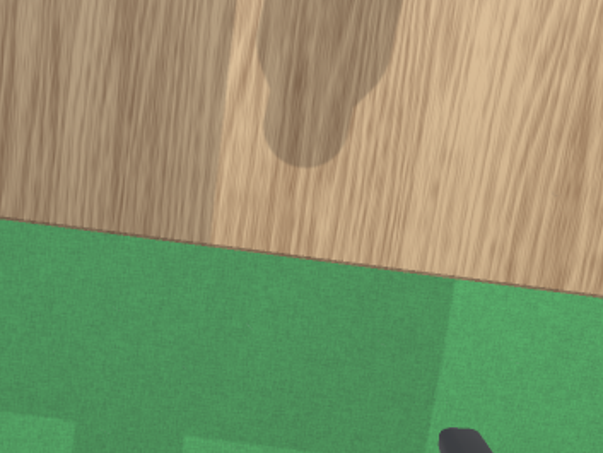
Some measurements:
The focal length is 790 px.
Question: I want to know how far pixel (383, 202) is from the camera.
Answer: 31.7 centimetres

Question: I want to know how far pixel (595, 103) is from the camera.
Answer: 30.7 centimetres

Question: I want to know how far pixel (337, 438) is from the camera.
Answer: 115.7 centimetres

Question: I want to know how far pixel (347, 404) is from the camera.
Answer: 114.3 centimetres

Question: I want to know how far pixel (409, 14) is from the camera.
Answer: 29.7 centimetres

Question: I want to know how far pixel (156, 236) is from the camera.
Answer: 32.0 centimetres

